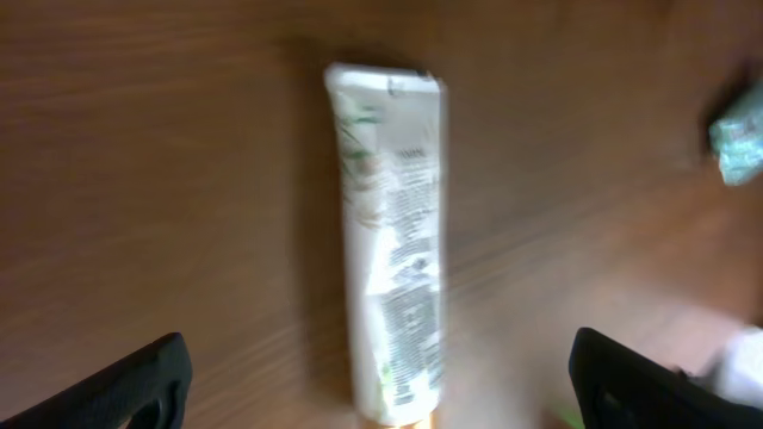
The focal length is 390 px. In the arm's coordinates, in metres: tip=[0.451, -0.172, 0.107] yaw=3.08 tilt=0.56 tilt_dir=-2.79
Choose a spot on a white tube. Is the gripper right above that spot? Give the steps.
White tube: at (388, 103)
Spot straight below the gripper: (263, 233)
Offset right in the image ≈ 0.059 m
Offset up in the image ≈ 0.064 m
Image right, in the arm's axes = (cos(yaw), sin(yaw)) = (cos(3.08), sin(3.08)) = (-0.998, 0.062)
Image up, in the arm's axes = (-sin(yaw), cos(yaw)) = (-0.062, -0.998)
Move = offset right × image right + offset up × image up = 0.059 × (-0.998, 0.062) + 0.064 × (-0.062, -0.998) = (-0.063, -0.060) m
Target = tip + move = (0.451, -0.172) + (-0.063, -0.060) = (0.388, -0.232) m
Length of the move = √((-0.063)² + (-0.060)²) = 0.087 m
Lined up (within 0.02 m)? 0.087 ≥ 0.02, so no
